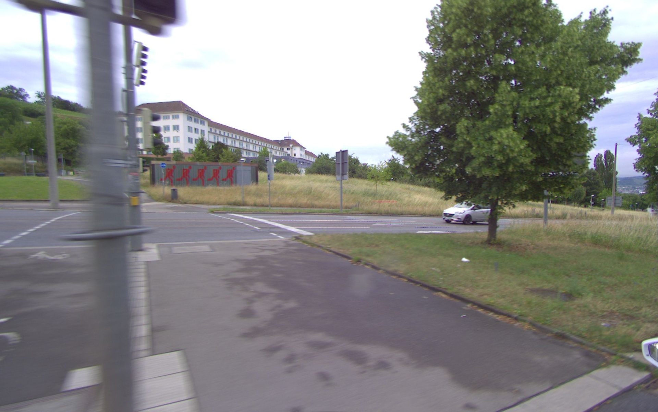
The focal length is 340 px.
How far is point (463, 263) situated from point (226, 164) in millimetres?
38905

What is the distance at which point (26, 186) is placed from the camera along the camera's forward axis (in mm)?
26714

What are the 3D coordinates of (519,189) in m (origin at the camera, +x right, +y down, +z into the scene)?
(5.67, -0.55, 10.22)

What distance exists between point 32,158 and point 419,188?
61.4 metres

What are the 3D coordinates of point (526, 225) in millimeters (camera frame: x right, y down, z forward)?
(7965, 651, 13803)

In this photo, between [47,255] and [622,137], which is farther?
[622,137]

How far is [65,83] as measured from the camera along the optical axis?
161cm

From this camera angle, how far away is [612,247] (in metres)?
9.20

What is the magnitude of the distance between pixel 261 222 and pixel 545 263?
966 cm

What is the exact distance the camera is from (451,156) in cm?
998

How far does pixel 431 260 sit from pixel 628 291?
10.3ft

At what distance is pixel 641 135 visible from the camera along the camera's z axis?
64.6 feet

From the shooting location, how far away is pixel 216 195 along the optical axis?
29.5 m

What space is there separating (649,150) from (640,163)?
1002 millimetres

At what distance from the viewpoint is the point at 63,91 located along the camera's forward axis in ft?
5.21

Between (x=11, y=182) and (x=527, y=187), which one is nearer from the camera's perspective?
(x=527, y=187)

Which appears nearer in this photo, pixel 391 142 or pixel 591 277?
pixel 591 277

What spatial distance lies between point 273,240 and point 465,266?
4903mm

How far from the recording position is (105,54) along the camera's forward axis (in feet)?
5.44

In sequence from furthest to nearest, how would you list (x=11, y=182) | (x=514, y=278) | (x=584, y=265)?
(x=11, y=182)
(x=584, y=265)
(x=514, y=278)

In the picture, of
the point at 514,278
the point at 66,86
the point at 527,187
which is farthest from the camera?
the point at 527,187

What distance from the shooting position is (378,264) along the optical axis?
6.58 metres

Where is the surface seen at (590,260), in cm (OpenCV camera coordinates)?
(622, 120, 811)
